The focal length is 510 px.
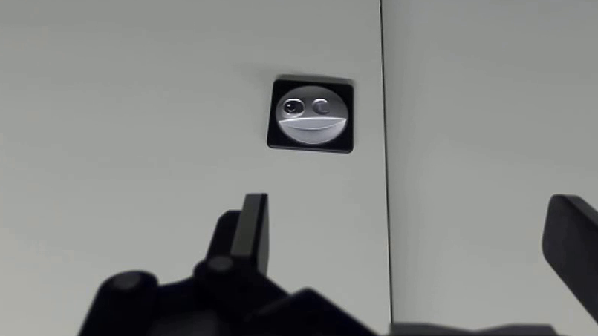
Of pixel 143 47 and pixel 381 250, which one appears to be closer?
pixel 381 250

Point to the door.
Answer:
(59, 107)

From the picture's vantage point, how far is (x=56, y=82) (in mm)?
536

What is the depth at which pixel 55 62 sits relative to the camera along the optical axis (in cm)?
54.8

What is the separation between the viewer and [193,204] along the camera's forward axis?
0.479m

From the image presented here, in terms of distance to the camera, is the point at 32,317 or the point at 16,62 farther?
the point at 16,62

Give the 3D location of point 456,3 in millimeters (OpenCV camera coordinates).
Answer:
(210, -220, 667)

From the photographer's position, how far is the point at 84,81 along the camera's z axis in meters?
0.539

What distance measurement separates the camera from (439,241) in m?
0.491

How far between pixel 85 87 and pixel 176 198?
167 mm

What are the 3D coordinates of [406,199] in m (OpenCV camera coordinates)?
(0.109, 0.032, 0.515)

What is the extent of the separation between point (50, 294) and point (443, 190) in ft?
1.230

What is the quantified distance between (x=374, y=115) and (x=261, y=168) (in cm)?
14.0

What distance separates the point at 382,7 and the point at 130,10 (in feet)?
1.038

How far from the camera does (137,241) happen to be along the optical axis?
18.03 inches

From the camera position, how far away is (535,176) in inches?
21.01

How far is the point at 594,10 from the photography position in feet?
2.226

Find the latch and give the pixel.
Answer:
(312, 115)

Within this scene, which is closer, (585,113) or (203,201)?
(203,201)
